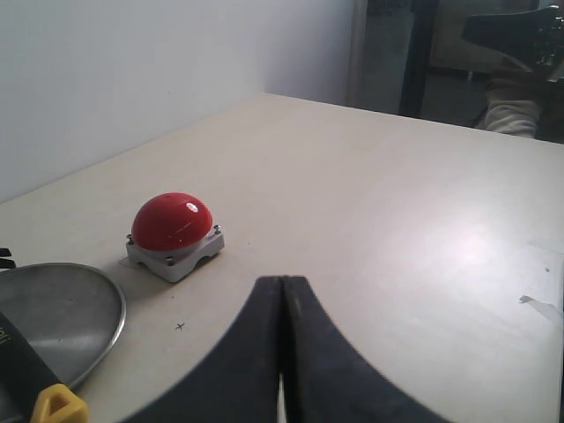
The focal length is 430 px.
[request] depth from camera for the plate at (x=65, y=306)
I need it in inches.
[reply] Close to 17.5 inches.
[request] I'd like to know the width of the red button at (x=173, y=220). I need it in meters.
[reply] Close to 0.087 meters.
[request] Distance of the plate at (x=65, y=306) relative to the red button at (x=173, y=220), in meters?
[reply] Best guess: 0.135 meters.
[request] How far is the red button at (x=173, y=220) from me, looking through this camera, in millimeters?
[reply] Maybe 481 millimeters.
